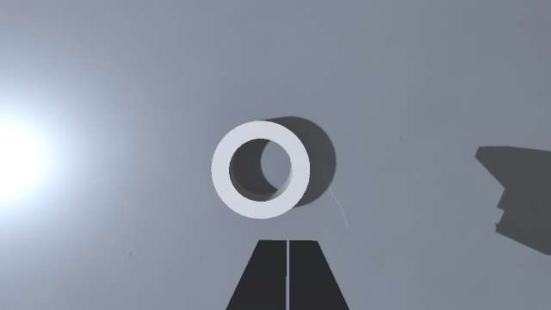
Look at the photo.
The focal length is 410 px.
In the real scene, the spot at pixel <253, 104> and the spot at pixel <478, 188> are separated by 5.2 inches, point to point.
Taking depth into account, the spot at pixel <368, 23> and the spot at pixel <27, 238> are 8.7 inches apart.
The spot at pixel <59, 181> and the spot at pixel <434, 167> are 8.1 inches apart.
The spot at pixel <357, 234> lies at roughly 9.0 inches from the camera.
